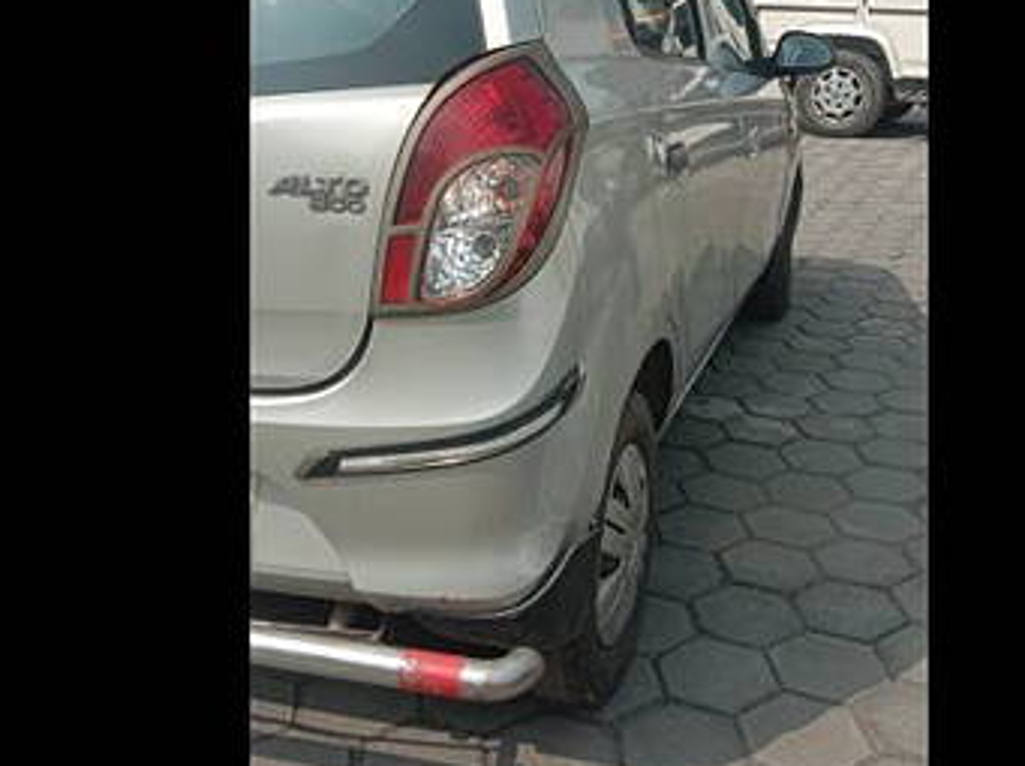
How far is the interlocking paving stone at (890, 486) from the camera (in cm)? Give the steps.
Edges: (844, 481), (926, 489)
Actual size ≈ 22.8 cm
Size in pixels = √((926 - 844)² + (489 - 481)²) = 82 px
Focal length ≈ 1030 px
Depth = focal length × actual size / size in pixels = 1030 × 22.8 / 82 = 286.4 cm
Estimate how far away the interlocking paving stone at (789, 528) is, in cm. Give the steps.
Edges: (745, 521), (835, 533)
Actual size ≈ 23.0 cm
Size in pixels = √((835 - 745)² + (533 - 521)²) = 91 px
Depth = focal length × actual size / size in pixels = 1030 × 23.0 / 91 = 260.3 cm
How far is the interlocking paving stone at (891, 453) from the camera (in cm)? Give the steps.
Edges: (856, 452), (928, 456)
Actual size ≈ 21.4 cm
Size in pixels = √((928 - 856)² + (456 - 452)²) = 72 px
Depth = focal length × actual size / size in pixels = 1030 × 21.4 / 72 = 306.1 cm
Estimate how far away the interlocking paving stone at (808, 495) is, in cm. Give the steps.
Edges: (769, 488), (847, 495)
Actual size ≈ 21.5 cm
Size in pixels = √((847 - 769)² + (495 - 488)²) = 78 px
Depth = focal length × actual size / size in pixels = 1030 × 21.5 / 78 = 283.9 cm
